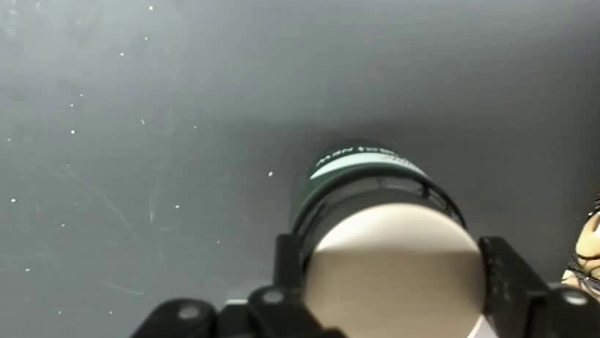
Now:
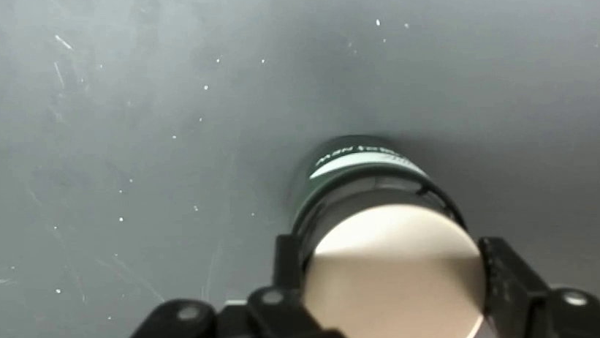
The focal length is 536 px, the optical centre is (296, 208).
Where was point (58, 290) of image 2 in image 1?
[13, 199]
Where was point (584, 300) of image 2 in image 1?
on the gripper
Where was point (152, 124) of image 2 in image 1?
[101, 41]
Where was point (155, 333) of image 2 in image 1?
on the gripper
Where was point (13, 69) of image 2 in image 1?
out of view
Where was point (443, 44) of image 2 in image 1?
out of view
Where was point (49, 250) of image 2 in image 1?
[4, 161]
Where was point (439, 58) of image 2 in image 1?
out of view
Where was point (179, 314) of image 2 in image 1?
on the gripper
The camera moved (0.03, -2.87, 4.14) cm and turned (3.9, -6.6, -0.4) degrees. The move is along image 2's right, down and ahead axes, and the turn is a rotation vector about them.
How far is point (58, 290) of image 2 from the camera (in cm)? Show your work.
In image 1: (13, 199)
Lens distortion: small
Without the rotation = (13, 199) rotated by (-3.9, 6.6, 0.4) degrees = (87, 233)
Disparity in y = 233 − 290 = -57 px
Pixels from centre = 233 − 208 = 25 px
Depth = (focal length × move down − pixels from centre × move ahead) ÷ disparity = (536 × (-2.87) − 25 × 4.14) ÷ (-57) = (-1538.32 − 103.5) ÷ (-57) = -1641.82 ÷ (-57) = 28.8 cm
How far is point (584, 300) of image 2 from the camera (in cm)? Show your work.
In image 1: it moves with the camera, so can't triangulate
Depth by eye ≈ 12.3 cm
